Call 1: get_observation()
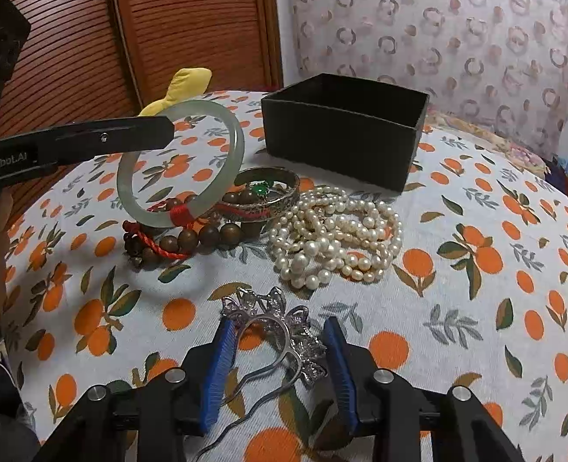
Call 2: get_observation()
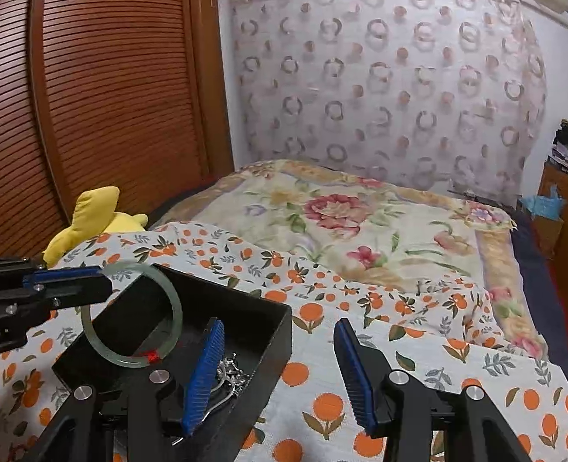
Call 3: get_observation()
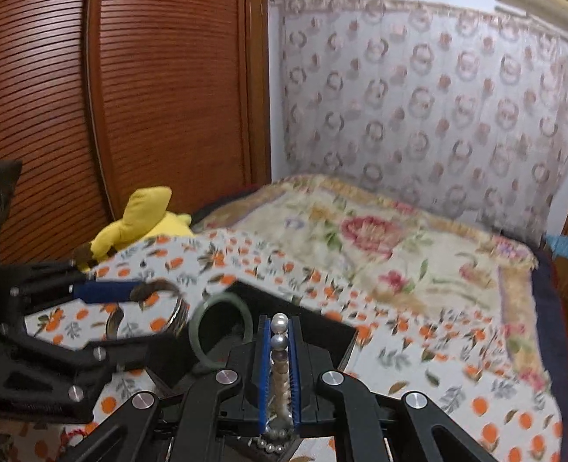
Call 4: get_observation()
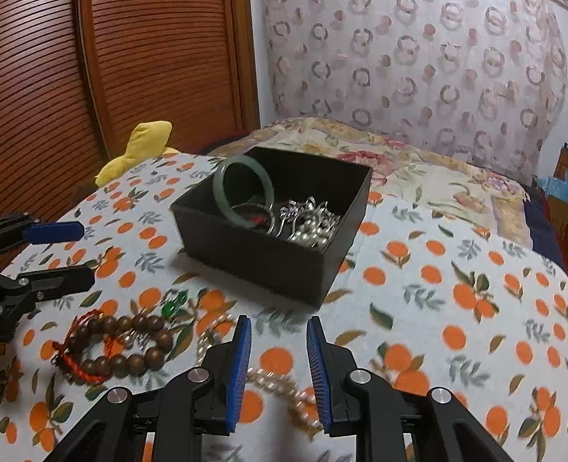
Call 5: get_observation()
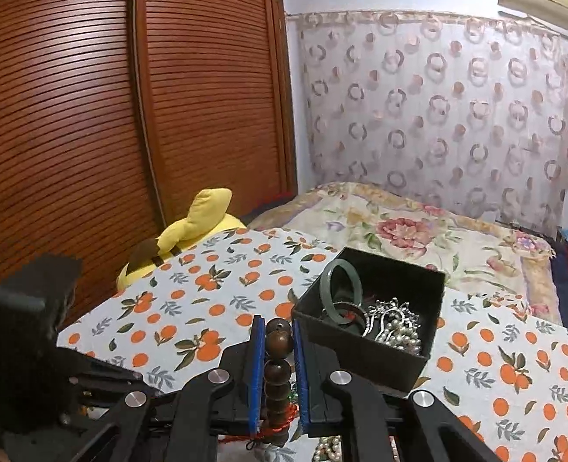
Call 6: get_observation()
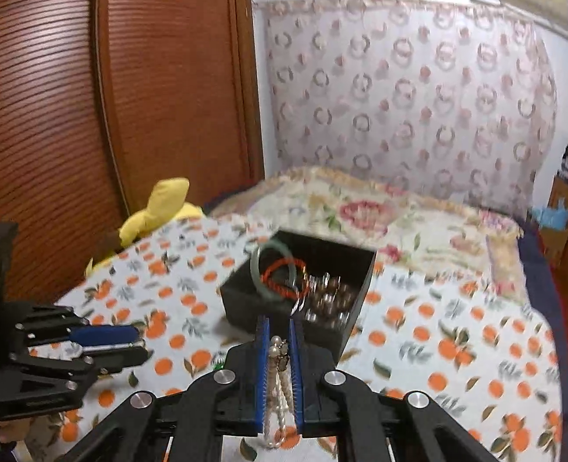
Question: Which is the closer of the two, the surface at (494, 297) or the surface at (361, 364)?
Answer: The surface at (361, 364) is closer.

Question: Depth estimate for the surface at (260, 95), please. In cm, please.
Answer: Maybe 209.6 centimeters.

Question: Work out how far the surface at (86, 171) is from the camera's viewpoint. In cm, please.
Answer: Maybe 69.5 centimeters.

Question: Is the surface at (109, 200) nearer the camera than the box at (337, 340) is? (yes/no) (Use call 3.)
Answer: No

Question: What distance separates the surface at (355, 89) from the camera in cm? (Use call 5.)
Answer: Somewhere near 186.4 centimeters.

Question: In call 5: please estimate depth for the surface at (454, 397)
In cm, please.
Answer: It's roughly 17.6 centimeters from the lens.

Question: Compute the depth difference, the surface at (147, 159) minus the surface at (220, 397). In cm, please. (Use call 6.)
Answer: The surface at (147, 159) sits 80.2 centimeters further back.

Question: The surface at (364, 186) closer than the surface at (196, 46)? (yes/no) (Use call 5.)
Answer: No

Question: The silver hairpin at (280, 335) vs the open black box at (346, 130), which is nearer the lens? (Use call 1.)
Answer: The closer one is the silver hairpin.

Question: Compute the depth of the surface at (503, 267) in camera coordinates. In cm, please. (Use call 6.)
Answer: Estimated at 73.1 centimeters.

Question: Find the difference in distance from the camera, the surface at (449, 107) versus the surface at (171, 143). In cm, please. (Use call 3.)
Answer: Looks like 51.6 centimeters.

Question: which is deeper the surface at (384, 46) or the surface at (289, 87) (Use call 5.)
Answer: The surface at (289, 87) is farther.

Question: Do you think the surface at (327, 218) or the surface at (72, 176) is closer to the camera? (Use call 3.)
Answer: That would be the surface at (72, 176).

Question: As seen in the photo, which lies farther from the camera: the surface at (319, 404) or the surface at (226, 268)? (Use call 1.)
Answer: the surface at (226, 268)

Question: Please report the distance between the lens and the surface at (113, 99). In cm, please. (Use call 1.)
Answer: The camera is 67.3 centimeters from the surface at (113, 99).

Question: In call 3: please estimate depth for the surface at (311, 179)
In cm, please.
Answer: The depth is 136.1 centimeters.

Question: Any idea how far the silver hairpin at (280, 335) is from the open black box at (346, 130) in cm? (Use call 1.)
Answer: I get 14.9 centimeters.

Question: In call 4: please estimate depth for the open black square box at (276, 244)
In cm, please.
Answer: Approximately 16.2 centimeters.

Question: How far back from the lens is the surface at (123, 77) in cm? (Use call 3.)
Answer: It's 64.8 centimeters away.

